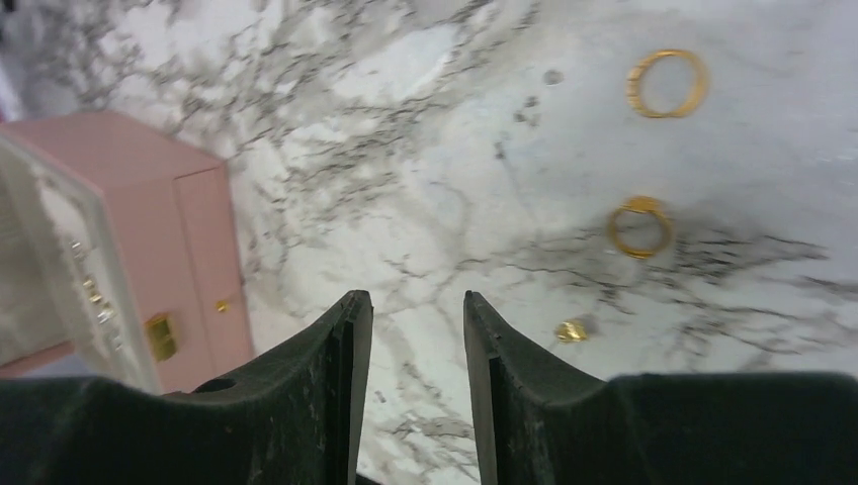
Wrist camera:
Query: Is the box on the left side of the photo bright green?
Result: No, the box on the left is pink.
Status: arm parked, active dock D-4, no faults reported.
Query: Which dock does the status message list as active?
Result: Dock D-4
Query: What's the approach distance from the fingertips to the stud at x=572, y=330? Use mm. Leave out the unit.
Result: 13
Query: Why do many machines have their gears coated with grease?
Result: Grease reduces friction and wear between the moving teeth.
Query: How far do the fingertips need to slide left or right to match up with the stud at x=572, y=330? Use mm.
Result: right by 67
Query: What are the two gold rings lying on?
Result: A marble-patterned surface
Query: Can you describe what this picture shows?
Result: Black gripper fingers are over a white and grey marbled surface with two gold rings and some tiny pieces that look like jewelry, beside a pink box with gold-colored fittings.
